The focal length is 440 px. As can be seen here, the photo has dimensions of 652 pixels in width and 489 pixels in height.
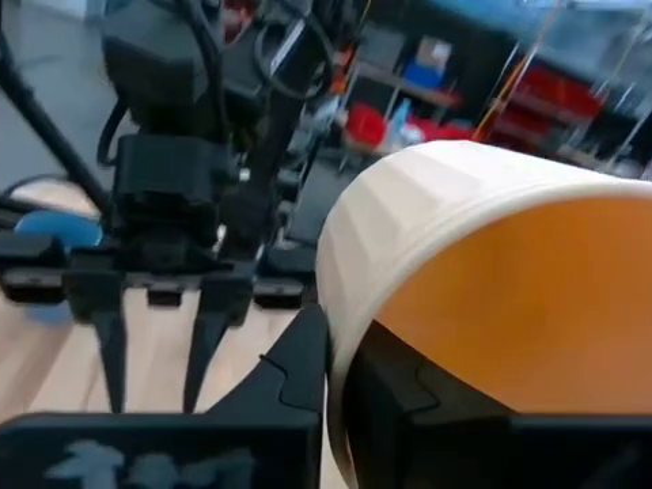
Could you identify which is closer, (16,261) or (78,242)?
(16,261)

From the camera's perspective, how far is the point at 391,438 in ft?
0.211

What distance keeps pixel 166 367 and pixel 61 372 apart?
10.5 centimetres

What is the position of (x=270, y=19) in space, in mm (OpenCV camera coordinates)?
(-51, -203, 392)

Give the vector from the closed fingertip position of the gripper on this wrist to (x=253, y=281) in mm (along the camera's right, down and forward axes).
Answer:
(-41, 2, 130)

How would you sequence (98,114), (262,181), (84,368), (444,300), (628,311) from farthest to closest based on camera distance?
(98,114)
(262,181)
(84,368)
(444,300)
(628,311)

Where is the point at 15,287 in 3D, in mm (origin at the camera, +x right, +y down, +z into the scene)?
(-174, 24, 228)

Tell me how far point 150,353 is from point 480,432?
0.496 meters

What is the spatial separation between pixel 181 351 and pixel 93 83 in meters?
4.198

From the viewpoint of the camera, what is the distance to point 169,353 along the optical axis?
1.609ft

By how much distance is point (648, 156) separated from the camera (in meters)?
3.864

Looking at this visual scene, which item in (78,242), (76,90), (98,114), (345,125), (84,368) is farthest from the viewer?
(76,90)

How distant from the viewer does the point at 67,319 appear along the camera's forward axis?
0.470m

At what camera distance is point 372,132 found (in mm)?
2198

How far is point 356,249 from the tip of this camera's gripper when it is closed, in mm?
20

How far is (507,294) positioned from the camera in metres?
0.166

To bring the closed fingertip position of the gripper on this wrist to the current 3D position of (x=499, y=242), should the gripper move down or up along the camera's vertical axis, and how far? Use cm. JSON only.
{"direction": "up", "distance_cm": 2.0}

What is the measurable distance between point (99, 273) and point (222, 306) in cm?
6.5

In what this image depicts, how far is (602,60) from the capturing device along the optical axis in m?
3.982

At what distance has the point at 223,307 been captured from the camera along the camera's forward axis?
0.234 meters

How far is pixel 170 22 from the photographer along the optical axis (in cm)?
23.3

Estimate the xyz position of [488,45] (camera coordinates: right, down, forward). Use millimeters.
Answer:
(1369, -1696, 3861)

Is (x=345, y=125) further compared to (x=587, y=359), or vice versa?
(x=345, y=125)

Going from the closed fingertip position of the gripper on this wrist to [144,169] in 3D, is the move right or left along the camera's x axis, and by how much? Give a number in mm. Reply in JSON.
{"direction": "left", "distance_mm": 89}

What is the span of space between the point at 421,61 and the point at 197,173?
3975 mm

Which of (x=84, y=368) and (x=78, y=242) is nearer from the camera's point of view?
(x=84, y=368)

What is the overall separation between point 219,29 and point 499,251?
198mm
